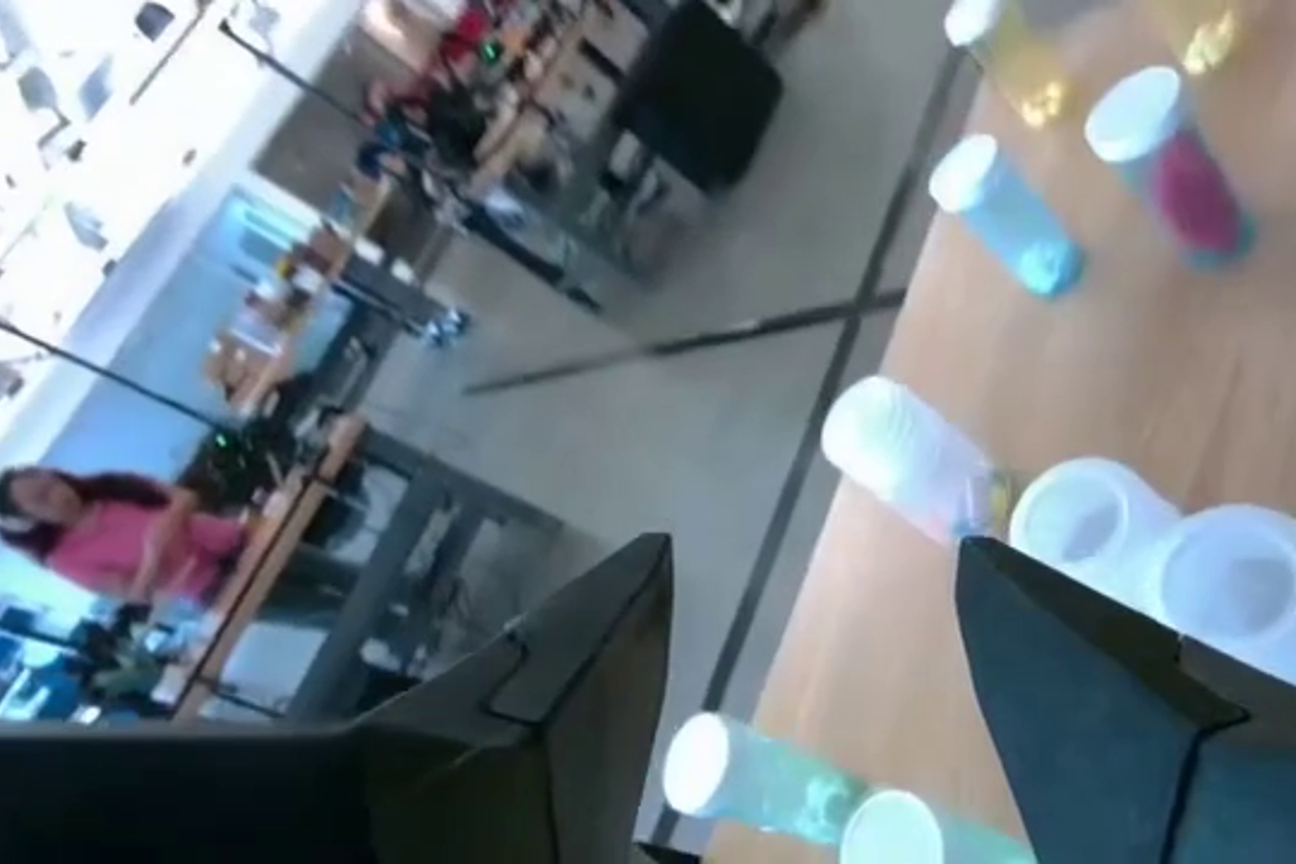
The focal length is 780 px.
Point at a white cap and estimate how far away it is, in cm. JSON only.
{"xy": [1134, 118], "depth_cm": 21.2}
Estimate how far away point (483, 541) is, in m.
3.327
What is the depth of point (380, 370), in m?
4.978
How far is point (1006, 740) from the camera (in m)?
0.090
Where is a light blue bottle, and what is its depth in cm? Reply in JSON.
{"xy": [980, 190], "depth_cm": 25.2}
